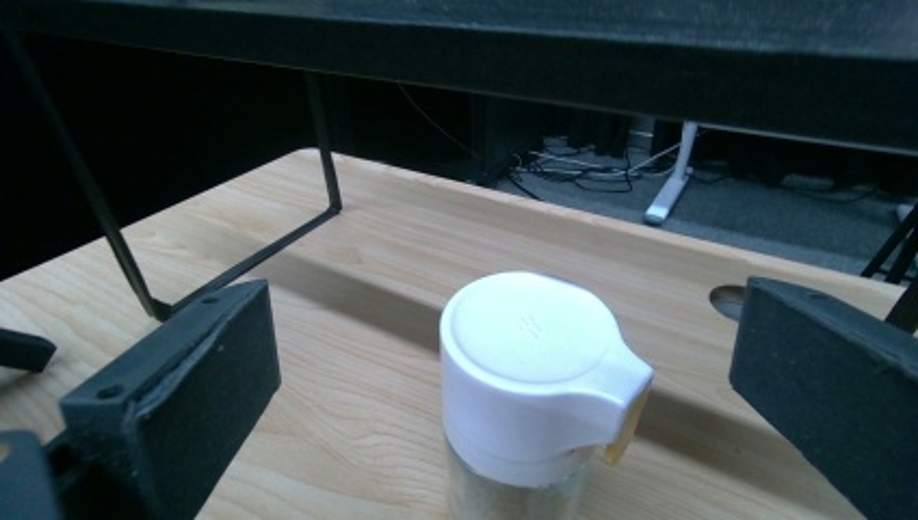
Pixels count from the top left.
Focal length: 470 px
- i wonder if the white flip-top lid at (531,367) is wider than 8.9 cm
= no
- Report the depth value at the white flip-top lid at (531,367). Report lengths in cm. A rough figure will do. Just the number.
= 14
